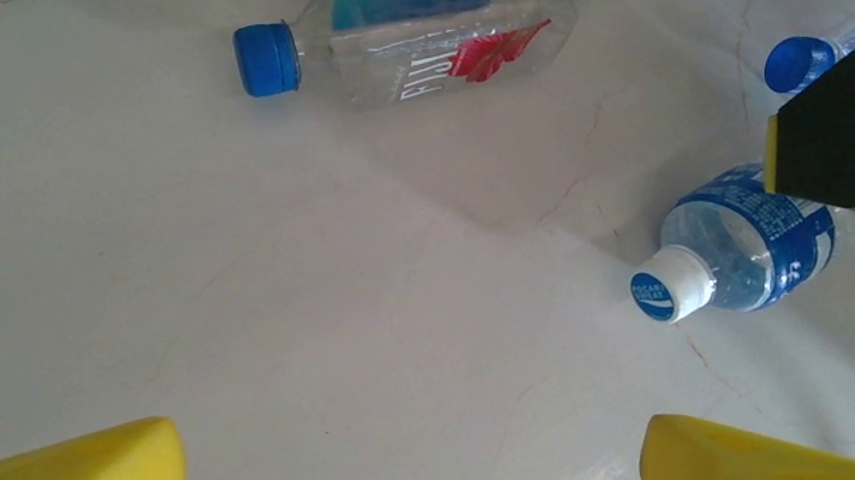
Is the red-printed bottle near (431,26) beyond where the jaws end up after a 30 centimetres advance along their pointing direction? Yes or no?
no
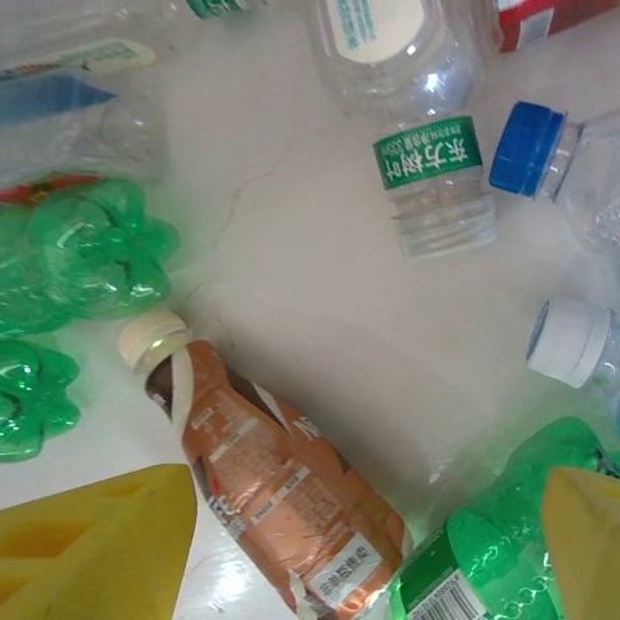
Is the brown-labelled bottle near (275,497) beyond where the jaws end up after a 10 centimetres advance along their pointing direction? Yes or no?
no
